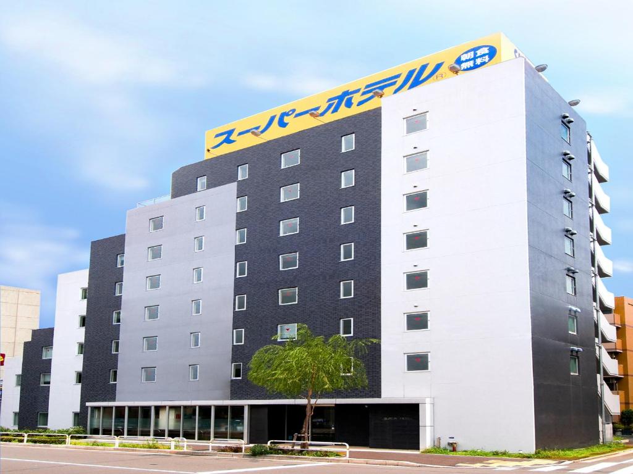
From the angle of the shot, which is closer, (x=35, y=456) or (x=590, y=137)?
(x=35, y=456)

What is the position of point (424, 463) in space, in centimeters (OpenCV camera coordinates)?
(464, 968, 3108)

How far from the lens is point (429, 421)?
1480 inches

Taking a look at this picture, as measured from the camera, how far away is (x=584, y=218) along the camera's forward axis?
45.2 m

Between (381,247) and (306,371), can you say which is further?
(381,247)

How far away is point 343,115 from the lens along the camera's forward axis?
164 ft

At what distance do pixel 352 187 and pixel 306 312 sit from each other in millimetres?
8239

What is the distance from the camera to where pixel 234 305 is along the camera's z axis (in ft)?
161

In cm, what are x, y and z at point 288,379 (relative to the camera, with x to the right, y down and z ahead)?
(-137, 692, 3531)

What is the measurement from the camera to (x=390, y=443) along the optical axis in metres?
38.9

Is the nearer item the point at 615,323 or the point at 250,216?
the point at 250,216

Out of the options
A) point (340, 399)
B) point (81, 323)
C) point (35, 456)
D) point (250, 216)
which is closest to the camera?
point (35, 456)

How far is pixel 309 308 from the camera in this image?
147ft

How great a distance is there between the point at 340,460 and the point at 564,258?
18.7m

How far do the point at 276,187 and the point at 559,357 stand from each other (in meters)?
20.9

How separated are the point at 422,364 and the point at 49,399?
122 ft

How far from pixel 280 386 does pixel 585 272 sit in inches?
825

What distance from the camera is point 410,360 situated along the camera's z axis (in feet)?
130

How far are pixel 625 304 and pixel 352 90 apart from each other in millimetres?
42032

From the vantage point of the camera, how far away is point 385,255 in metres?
41.8

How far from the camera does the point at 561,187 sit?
4209 cm

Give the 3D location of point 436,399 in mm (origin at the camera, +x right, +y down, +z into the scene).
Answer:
(6272, 8540, 38125)

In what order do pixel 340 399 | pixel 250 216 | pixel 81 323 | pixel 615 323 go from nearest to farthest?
pixel 340 399, pixel 250 216, pixel 81 323, pixel 615 323
